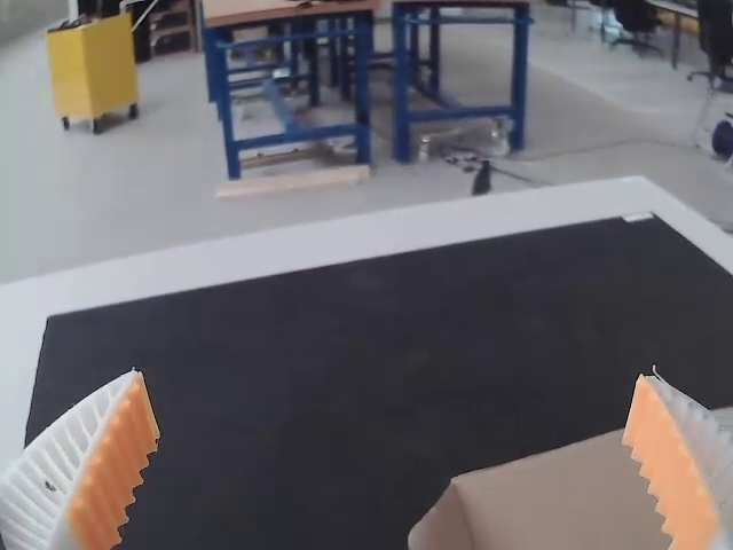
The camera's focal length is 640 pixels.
Which sits further from the lens, the lid located at (x=550, y=504) or the spot at (x=46, y=307)?
=> the spot at (x=46, y=307)
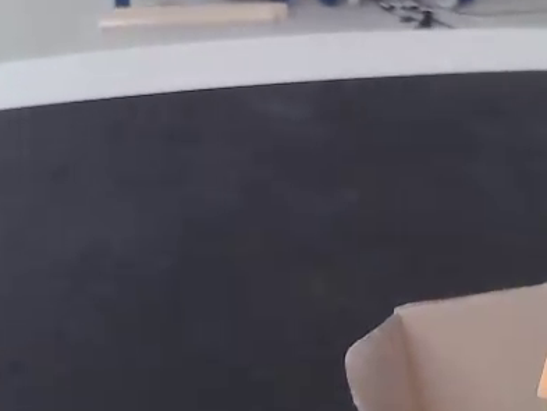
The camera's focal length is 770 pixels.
Which sits further from the lens, the spot at (x=0, y=245) or the spot at (x=88, y=10)?
=> the spot at (x=88, y=10)
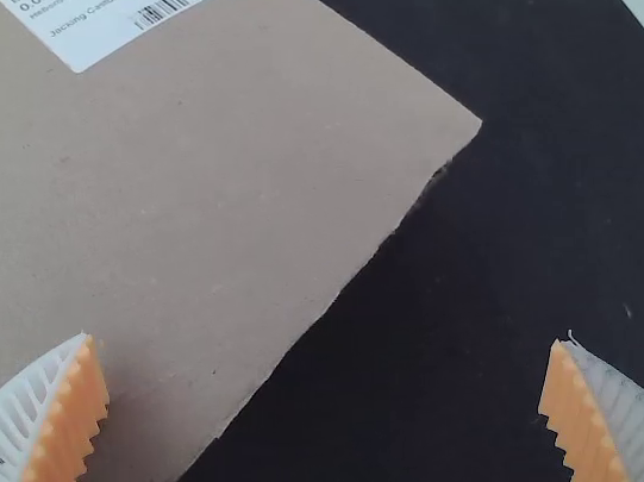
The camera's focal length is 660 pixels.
Which sits further from the lens, the lid located at (x=182, y=187) or the spot at (x=429, y=418)?
=> the spot at (x=429, y=418)
